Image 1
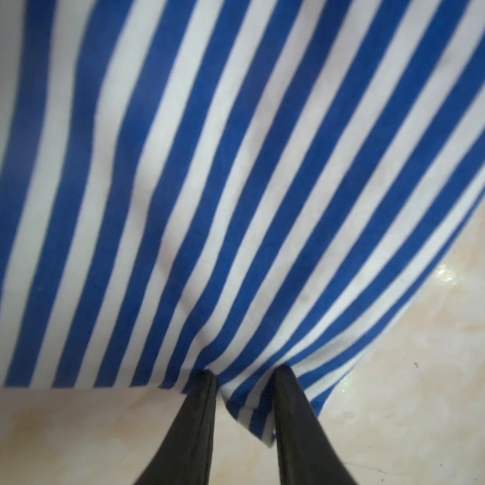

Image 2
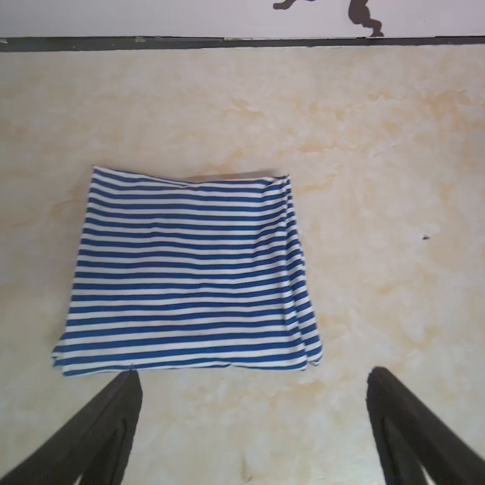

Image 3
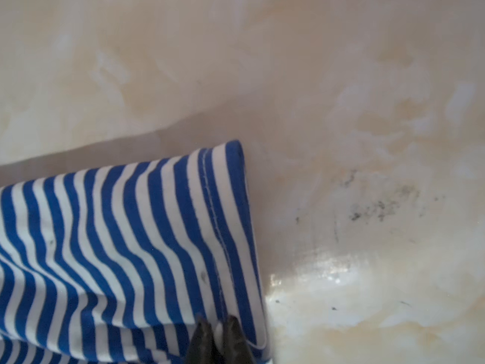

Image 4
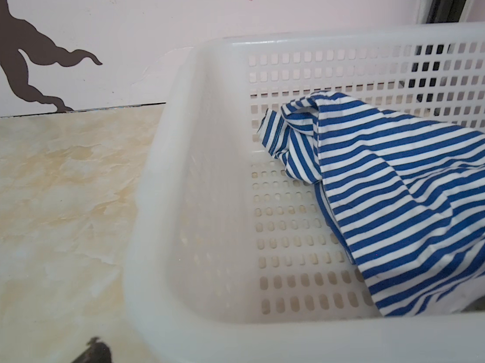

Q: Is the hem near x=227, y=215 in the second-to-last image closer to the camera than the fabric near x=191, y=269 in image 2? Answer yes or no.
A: yes
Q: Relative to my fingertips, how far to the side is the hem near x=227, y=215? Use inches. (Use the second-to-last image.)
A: 0.2 inches right
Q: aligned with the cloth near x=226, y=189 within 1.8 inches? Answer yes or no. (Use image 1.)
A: no
